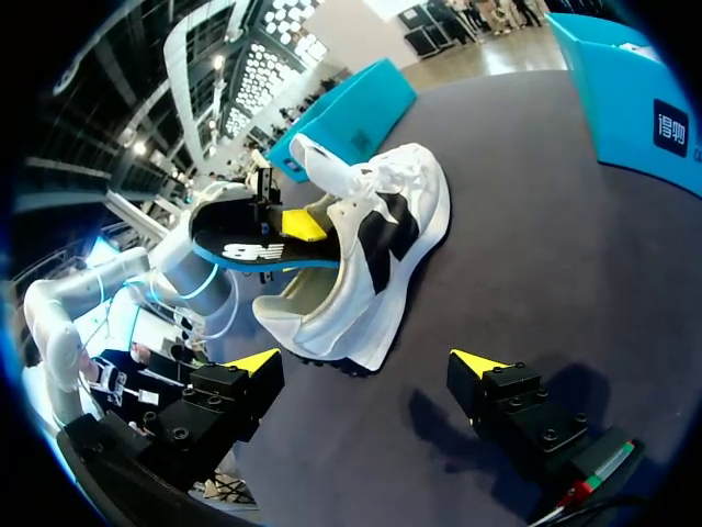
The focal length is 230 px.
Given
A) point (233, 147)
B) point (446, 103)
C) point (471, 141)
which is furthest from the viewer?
point (233, 147)

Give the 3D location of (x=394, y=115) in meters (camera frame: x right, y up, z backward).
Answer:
(0.065, 0.356, -0.446)

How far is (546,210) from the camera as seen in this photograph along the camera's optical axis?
168 mm

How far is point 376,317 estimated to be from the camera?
0.677 feet

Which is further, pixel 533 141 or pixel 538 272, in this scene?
pixel 533 141

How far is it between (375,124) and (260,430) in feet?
2.022

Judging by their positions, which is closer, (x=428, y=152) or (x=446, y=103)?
(x=428, y=152)

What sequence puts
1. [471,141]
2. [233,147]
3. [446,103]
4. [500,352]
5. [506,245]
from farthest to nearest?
[233,147] > [446,103] > [471,141] > [506,245] > [500,352]

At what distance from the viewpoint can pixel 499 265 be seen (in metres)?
0.184

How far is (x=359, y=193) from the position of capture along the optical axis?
0.641ft

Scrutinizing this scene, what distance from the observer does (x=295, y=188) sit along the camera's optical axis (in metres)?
0.679

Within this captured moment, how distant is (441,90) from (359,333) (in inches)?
22.62

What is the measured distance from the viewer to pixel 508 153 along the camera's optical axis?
0.737 ft

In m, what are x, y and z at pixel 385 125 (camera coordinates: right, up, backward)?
(0.042, 0.319, -0.439)

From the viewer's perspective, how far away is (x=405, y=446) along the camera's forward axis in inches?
6.18

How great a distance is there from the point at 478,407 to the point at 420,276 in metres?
0.170

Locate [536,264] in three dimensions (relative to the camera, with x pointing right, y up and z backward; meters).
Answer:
(0.146, 0.005, -0.159)

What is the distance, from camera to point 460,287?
0.201 meters

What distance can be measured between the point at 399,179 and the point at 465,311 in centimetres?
14.3

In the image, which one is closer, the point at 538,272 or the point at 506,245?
the point at 538,272

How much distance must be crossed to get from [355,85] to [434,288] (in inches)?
17.21

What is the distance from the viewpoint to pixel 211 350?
582mm

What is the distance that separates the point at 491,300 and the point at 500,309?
0.038 ft
